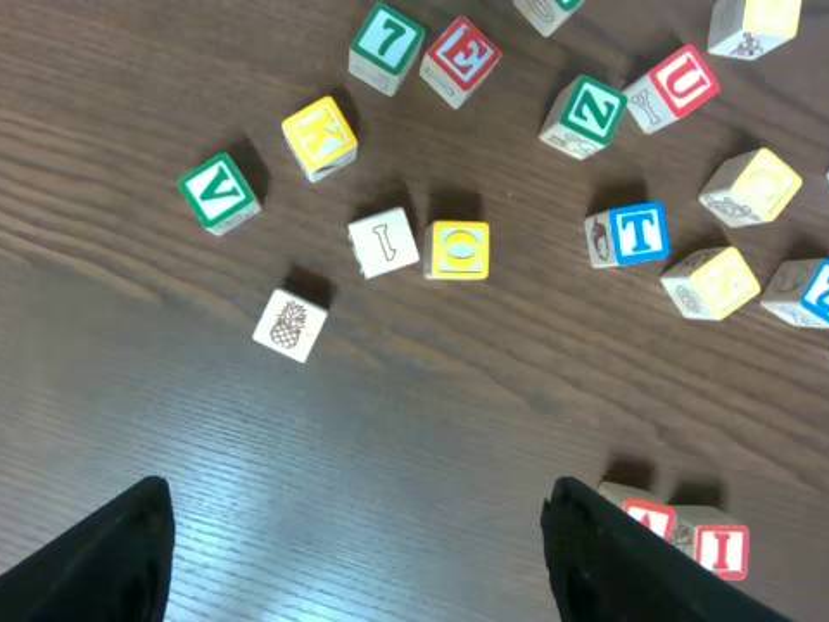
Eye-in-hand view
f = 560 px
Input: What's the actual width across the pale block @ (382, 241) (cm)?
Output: 3.1
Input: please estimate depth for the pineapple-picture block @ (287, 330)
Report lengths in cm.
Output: 29.2
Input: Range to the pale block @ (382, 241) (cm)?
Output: 29.2
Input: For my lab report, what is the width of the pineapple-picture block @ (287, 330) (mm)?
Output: 29
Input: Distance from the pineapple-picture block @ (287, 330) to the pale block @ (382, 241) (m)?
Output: 0.068
